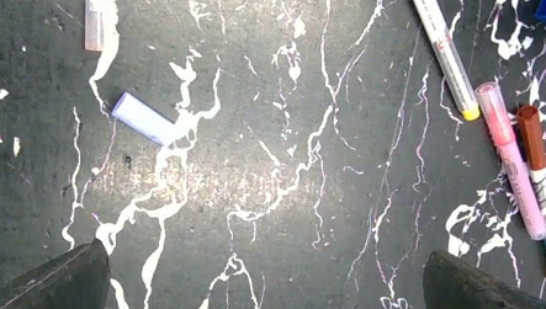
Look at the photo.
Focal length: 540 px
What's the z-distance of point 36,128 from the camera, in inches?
The camera is separated from point 36,128 by 9.7 inches.
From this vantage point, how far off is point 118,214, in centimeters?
The distance between the lens and point 118,214 is 26.8 centimeters.
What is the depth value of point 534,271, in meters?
The range from the camera to point 534,271 is 0.373 meters.
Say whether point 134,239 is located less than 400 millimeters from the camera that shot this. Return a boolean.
True
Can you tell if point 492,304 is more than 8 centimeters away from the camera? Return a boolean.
True
